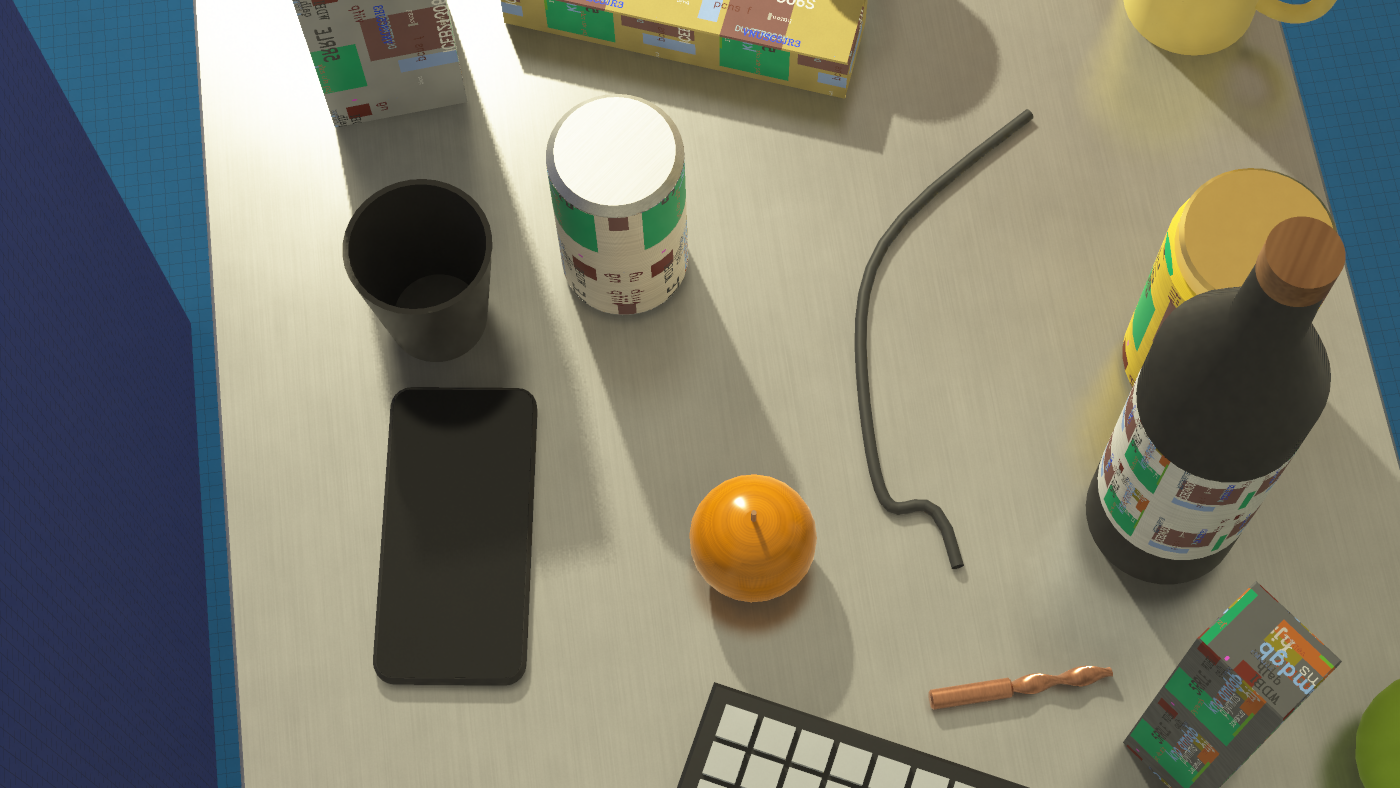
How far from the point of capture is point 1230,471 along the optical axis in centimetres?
95.8

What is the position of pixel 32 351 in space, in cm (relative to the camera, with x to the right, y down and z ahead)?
(-42.2, -2.7, 142.1)

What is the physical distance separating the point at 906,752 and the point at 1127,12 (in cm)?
43.4

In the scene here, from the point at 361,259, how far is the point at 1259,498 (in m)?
0.45

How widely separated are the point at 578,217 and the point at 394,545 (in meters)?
0.19

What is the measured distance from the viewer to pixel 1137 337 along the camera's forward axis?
1.11 meters

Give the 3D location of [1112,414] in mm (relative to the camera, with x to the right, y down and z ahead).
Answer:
(210, 10, 1143)

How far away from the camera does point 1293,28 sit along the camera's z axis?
208.3cm

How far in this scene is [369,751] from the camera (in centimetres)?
108.3

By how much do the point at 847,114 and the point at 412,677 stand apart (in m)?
0.38

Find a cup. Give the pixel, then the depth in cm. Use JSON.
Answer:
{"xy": [423, 266], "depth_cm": 116.4}

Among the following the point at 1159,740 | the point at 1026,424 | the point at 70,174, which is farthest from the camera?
the point at 70,174

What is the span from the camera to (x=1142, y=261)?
117.5 centimetres

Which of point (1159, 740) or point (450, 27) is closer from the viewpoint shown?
point (1159, 740)

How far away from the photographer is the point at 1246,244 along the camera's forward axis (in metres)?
1.02

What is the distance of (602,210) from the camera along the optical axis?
105.6cm

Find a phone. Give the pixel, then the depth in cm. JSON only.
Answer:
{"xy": [456, 537], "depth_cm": 111.4}

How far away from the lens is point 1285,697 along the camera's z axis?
0.90m

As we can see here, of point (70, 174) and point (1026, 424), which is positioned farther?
point (70, 174)
